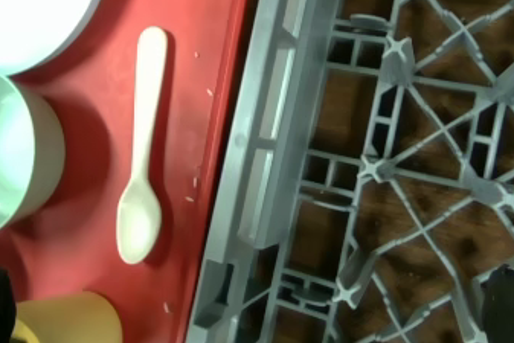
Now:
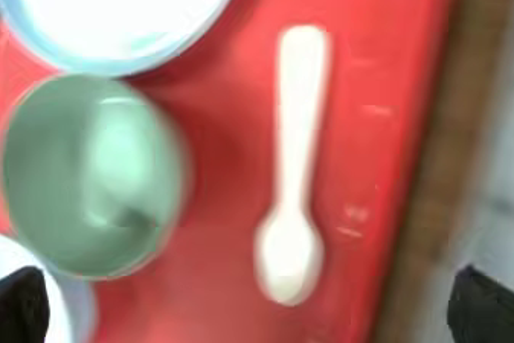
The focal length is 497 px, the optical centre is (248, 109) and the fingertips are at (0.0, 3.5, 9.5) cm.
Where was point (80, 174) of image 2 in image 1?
out of view
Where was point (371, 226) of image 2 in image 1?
[200, 191]
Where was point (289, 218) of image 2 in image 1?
[137, 188]
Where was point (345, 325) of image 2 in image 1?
[184, 283]
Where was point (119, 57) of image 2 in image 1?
[16, 62]
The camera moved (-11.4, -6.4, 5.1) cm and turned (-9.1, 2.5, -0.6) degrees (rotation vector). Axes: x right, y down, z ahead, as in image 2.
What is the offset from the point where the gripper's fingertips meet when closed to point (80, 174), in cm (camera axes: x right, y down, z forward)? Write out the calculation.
Match in image 1: out of view, so can't triangulate
Depth by eye ≈ 32.6 cm
Right of the camera = (x - centre x) * depth / focal length = (80 - 248) * 32.6 / 497 = -11.0 cm
Down from the camera = (y - centre y) * depth / focal length = (174 - 109) * 32.6 / 497 = 4.3 cm
From the fingertips = (right, down, depth) - fingertips = (-11.0, 4.3, 32.6) - (0.0, 3.5, 9.5) = (-11.0, 0.8, 23.1) cm
Between the fingers? no
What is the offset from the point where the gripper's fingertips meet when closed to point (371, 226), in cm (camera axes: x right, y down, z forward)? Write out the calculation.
Match in image 1: (200, 191)
Lens distortion: small
Corrected for the turn = (200, 191) rotated by (9.1, -2.5, 0.6) degrees = (178, 111)
Parallax in x = 178 - 371 = -193 px
Pixels from centre = 178 - 248 = -70 px
Depth = (focal length * move right - pixels from centre * move ahead) / parallax = (497 * (-11.4) - (-70) * 5.1) / (-193) = (-5665.8 - (-357)) / (-193) = -5308.8 / (-193) = 27.5 cm
Right of the camera = (x - centre x) * depth / focal length = (371 - 248) * 27.5 / 497 = 6.8 cm
Down from the camera = (y - centre y) * depth / focal length = (226 - 109) * 27.5 / 497 = 6.5 cm
From the fingertips = (right, down, depth) - fingertips = (6.8, 6.5, 27.5) - (0.0, 3.5, 9.5) = (6.8, 3.0, 18.0) cm
Between the fingers? no
